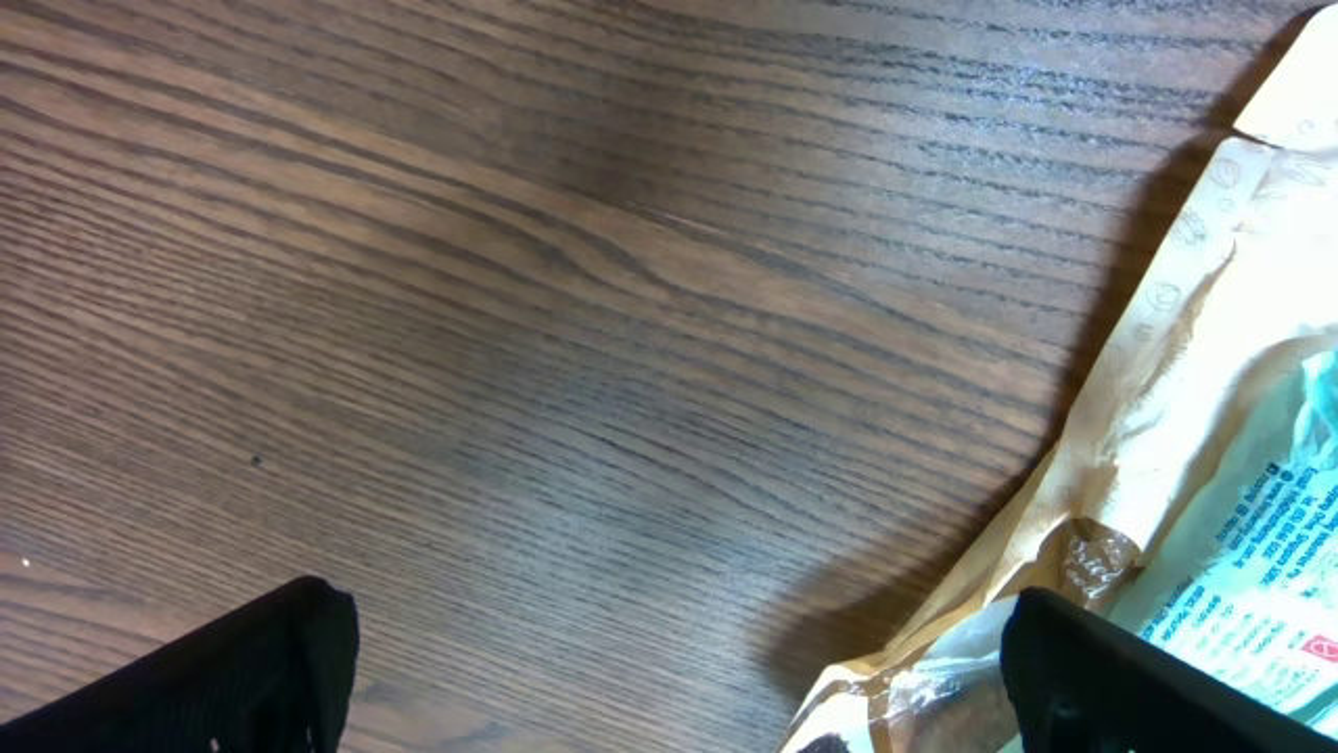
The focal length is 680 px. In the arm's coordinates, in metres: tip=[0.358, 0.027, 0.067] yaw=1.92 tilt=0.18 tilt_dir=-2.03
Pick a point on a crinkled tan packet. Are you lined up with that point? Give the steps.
Crinkled tan packet: at (1234, 306)
Spot straight below the gripper: (707, 421)
Error right in the picture ≈ 0.107 m
Error up in the picture ≈ 0.034 m
Picture right, in the arm's axes = (cos(yaw), sin(yaw)) = (cos(1.92), sin(1.92)) = (-0.342, 0.940)
Picture up, in the arm's axes = (-sin(yaw), cos(yaw)) = (-0.940, -0.342)
Move = error right · picture right + error up · picture up = 0.107 · (-0.342, 0.940) + 0.034 · (-0.940, -0.342) = (-0.069, 0.089) m
New position = tip + move = (0.358, 0.027) + (-0.069, 0.089) = (0.289, 0.116) m
Length of the move = √((-0.069)² + 0.089²) = 0.113 m
Lined up (within 0.02 m)? 0.113 ≥ 0.02, so no
